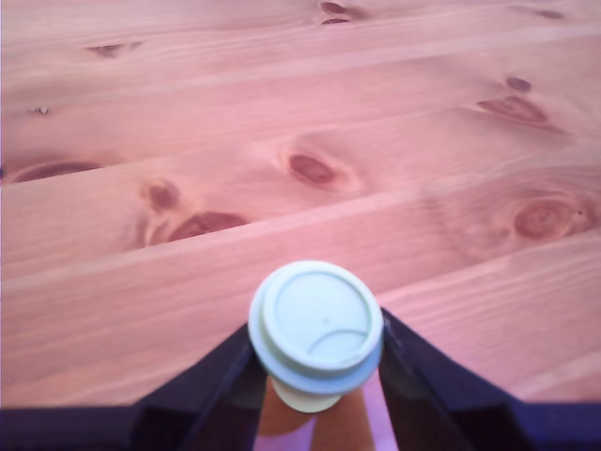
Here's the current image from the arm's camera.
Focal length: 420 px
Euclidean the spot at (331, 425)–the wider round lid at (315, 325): 5 cm.
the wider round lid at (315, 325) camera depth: 10 cm.
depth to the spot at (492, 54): 28 cm.
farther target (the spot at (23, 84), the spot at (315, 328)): The spot at (23, 84).
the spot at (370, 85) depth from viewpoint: 24 cm.
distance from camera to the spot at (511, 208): 20 cm.
